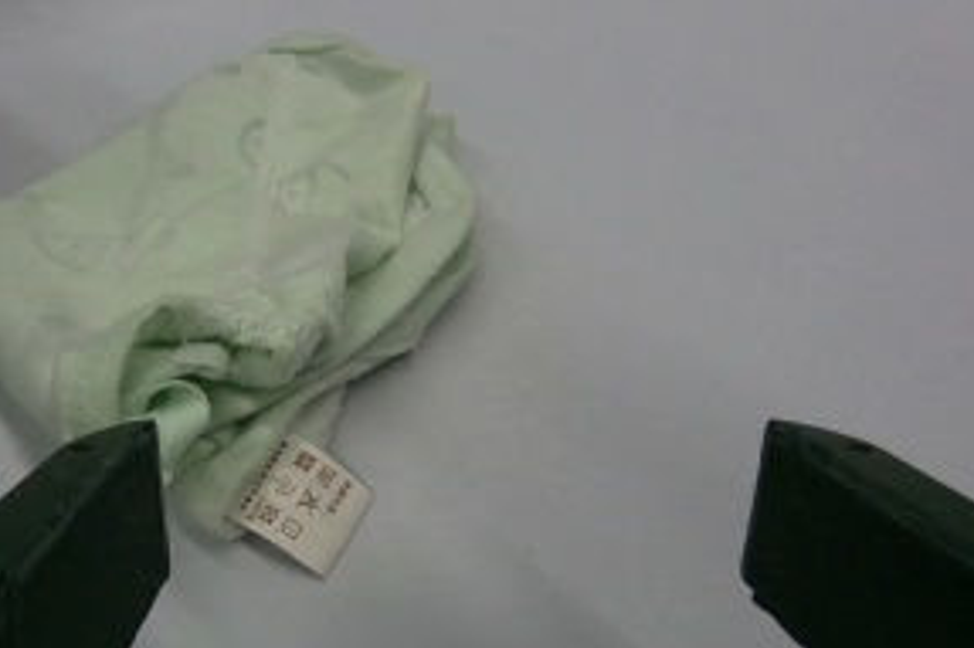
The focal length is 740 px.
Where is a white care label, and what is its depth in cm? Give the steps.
Location: (300, 503)
Endpoints: (262, 475), (352, 535)
Size in pixels = √((352 − 262)² + (535 − 475)²) = 108 px
Physical size ≈ 2.0 cm
Depth = focal length × physical size / size in pixels = 740 × 2.0 / 108 = 13.7 cm
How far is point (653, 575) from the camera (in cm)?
13.6
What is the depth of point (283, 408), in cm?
14.0
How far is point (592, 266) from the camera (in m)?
0.19
